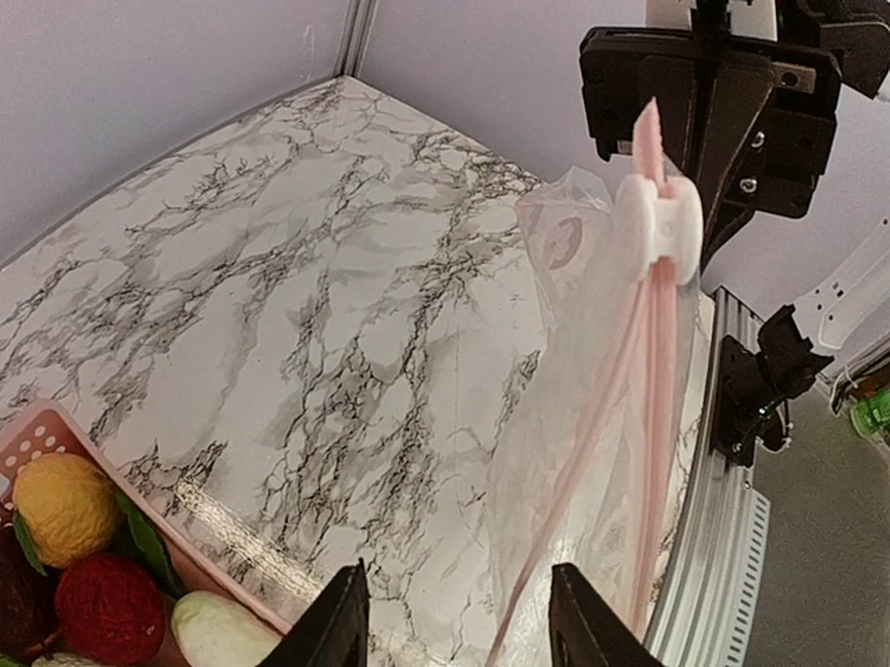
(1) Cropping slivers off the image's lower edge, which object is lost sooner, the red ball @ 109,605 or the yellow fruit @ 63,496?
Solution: the red ball
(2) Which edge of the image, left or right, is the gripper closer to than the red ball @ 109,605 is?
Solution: right
